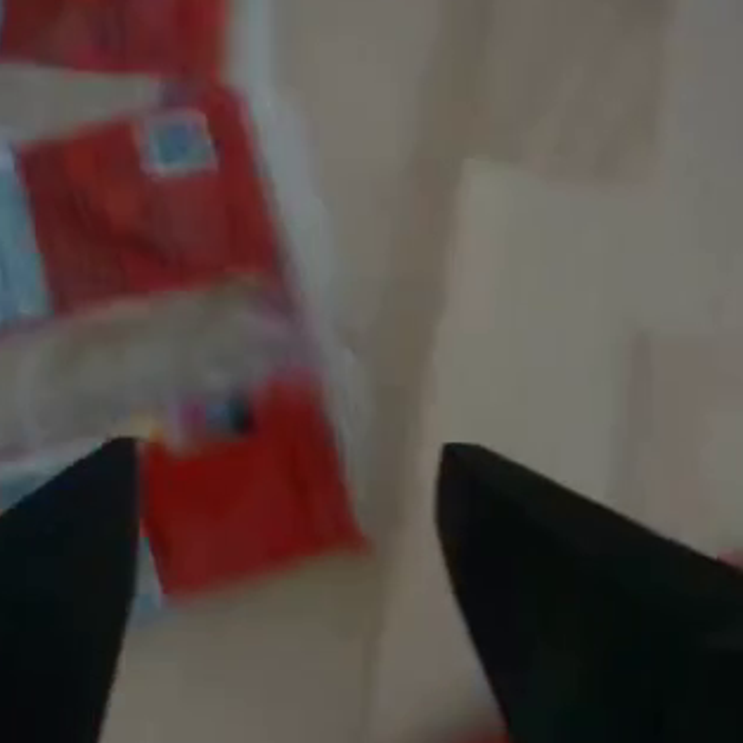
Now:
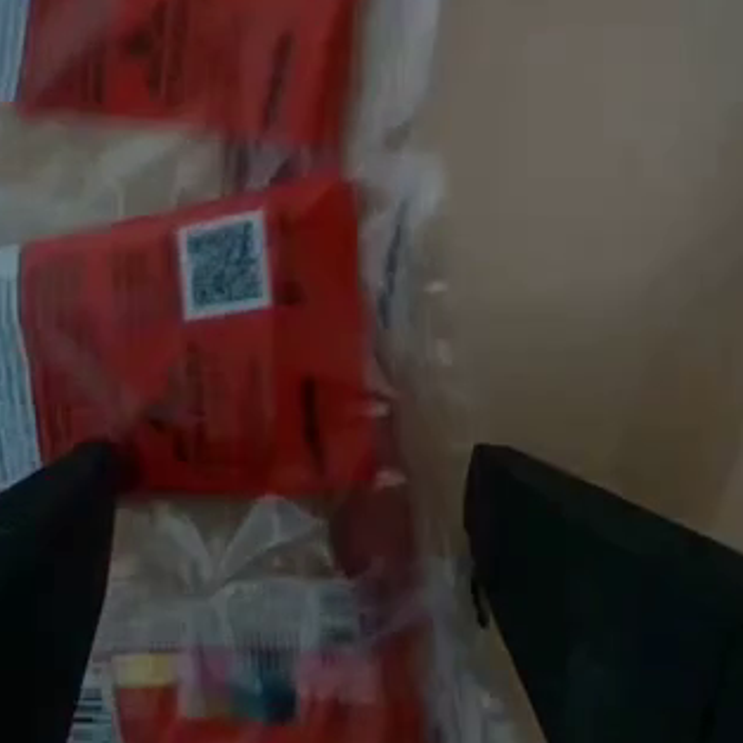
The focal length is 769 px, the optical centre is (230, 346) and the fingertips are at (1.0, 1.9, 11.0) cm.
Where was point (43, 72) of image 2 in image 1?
[16, 33]
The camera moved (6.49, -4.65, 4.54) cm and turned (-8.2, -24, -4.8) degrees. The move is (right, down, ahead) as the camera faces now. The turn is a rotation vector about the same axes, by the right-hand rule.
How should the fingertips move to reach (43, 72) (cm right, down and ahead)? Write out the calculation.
Same point in image 1: (16, 33)
Lens distortion: small
Without the rotation = (16, 33) rotated by (8.2, 24, 4.8) degrees = (374, -101)
Disparity in x = 374 - 43 = 331 px
Pixels from centre = 374 - 230 = 144 px
Depth = (focal length × move right - pixels from centre × move ahead) / disparity = (769 × 6.49 - 144 × 4.54) / 331 = (4990.81 - 653.76) / 331 = 4337.05 / 331 = 13.1 cm
Right of the camera = (x - centre x) × depth / focal length = (43 - 230) × 13.1 / 769 = -3.2 cm
Down from the camera = (y - centre y) × depth / focal length = (72 - 346) × 13.1 / 769 = -4.7 cm
Offset = (right, down, depth) - fingertips = (-3.2, -4.7, 13.1) - (1.0, 1.9, 11.0) = (-4.2, -6.6, 2.1) cm
Would the fingertips close on that exact spot? no
